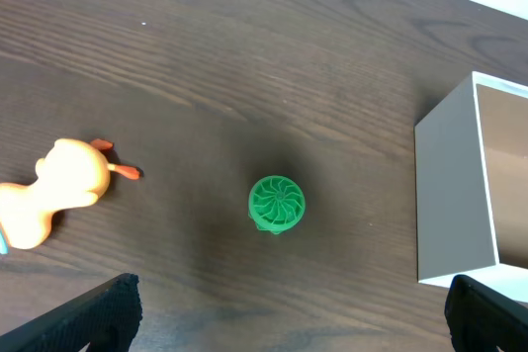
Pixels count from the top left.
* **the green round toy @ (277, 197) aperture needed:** 5.1 centimetres
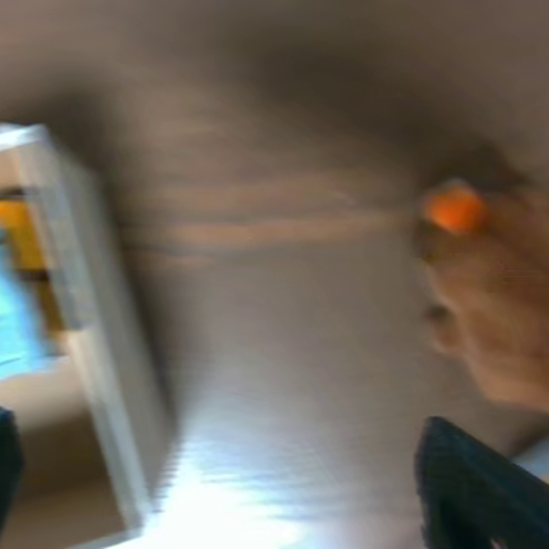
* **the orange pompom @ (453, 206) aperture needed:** 2.8 centimetres
